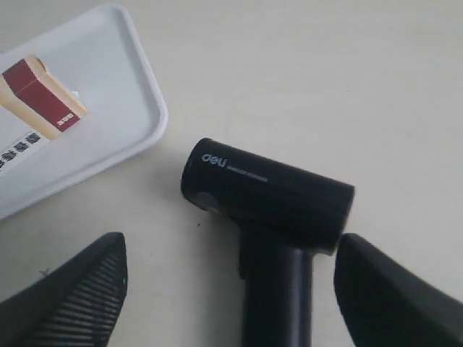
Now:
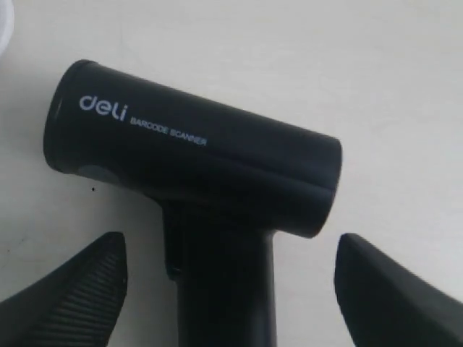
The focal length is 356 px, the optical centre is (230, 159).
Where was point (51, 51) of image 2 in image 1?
[184, 140]
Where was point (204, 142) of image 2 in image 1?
[266, 180]
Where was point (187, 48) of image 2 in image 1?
[267, 137]
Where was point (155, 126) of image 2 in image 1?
[240, 170]
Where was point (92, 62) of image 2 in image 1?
[209, 139]
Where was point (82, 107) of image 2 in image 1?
[203, 159]
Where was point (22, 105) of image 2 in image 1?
[164, 171]
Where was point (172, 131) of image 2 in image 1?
[249, 173]
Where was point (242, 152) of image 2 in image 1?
[288, 187]
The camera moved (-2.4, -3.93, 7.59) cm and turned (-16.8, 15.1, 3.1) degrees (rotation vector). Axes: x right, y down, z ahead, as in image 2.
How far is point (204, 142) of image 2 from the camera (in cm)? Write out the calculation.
In image 1: (266, 180)
Lens distortion: small
With the camera's turn undone = (266, 180) rotated by (16.8, -15.1, -3.1) degrees = (169, 74)
Disparity in y = 74 − 142 = -68 px
Pixels from centre = 74 − 159 = -85 px
Depth = (focal length × move down − pixels from centre × move ahead) ÷ disparity = (356 × (-3.93) − (-85) × 7.59) ÷ (-68) = (-1399.08 − (-645.15)) ÷ (-68) = -753.93 ÷ (-68) = 11.1 cm
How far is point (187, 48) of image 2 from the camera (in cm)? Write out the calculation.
In image 1: (267, 137)
Lens distortion: small
With the camera's turn undone = (267, 137) rotated by (16.8, -15.1, -3.1) degrees = (167, 26)
Disparity in y = 26 − 48 = -22 px
Pixels from centre = 26 − 159 = -133 px
Depth = (focal length × move down − pixels from centre × move ahead) ÷ disparity = (356 × (-3.93) − (-133) × 7.59) ÷ (-22) = (-1399.08 − (-1009.47)) ÷ (-22) = -389.61 ÷ (-22) = 17.7 cm
